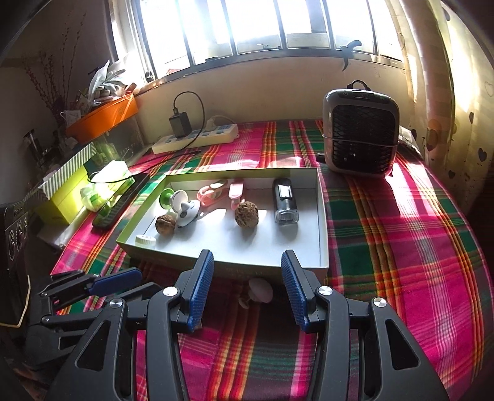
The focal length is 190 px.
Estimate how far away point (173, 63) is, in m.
0.52
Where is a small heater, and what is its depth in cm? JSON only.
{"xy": [359, 130], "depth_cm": 20.7}
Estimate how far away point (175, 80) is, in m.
0.47
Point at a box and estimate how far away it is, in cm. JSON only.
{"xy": [323, 216], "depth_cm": 18.3}
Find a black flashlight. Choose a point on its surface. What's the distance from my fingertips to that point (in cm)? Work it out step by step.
Where the fingertips would meet: pixel (247, 259), depth ≈ 12.9 cm
Black flashlight: pixel (285, 202), depth ≈ 21.6 cm
Ahead = object depth − fingertip depth = 21.6 − 12.9 = 8.7 cm
Right of the fingertips ≈ 4.5 cm
Down from the fingertips ≈ -4.1 cm
Straight-line distance = √(ahead² + right² + down²) = √(8.7² + 4.5² + (-4.1)²) = 10.6 cm
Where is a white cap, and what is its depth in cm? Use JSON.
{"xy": [144, 240], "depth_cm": 19.9}
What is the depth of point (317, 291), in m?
0.08
